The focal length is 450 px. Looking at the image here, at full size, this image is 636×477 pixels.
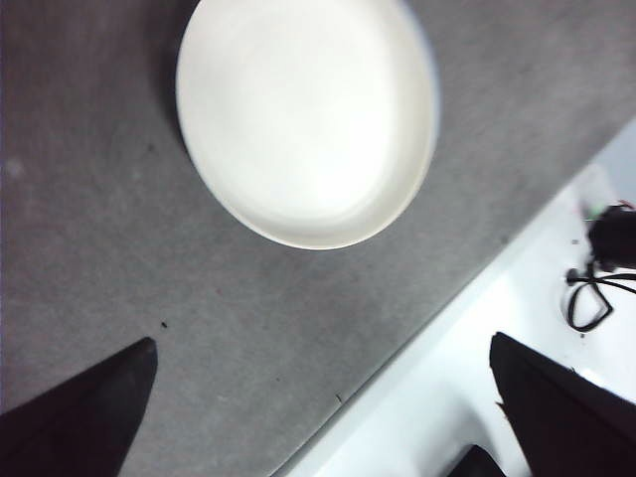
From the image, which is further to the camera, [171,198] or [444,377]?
[444,377]

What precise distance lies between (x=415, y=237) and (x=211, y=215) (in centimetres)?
18.2

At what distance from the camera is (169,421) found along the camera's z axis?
32.9 centimetres

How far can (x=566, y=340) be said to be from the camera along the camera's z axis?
48.4 cm

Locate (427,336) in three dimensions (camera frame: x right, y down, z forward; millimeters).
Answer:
(94, 90, 417)

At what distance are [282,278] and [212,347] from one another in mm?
73

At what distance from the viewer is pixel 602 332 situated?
505 mm

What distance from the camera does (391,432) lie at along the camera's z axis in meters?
0.405

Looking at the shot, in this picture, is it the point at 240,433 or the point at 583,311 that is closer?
the point at 240,433

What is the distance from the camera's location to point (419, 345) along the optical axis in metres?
0.414

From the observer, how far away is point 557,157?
18.29 inches

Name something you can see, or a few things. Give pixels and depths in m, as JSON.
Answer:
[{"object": "desk", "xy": [100, 229], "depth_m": 0.300}, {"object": "white plate", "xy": [309, 119], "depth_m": 0.347}]

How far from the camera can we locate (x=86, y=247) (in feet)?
0.977

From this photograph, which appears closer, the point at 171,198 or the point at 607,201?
the point at 171,198

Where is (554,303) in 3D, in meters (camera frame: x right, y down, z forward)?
(0.238, 0.067, 0.473)

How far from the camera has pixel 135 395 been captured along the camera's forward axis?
0.110 metres

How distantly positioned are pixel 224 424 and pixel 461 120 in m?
0.329

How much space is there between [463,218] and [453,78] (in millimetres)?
127
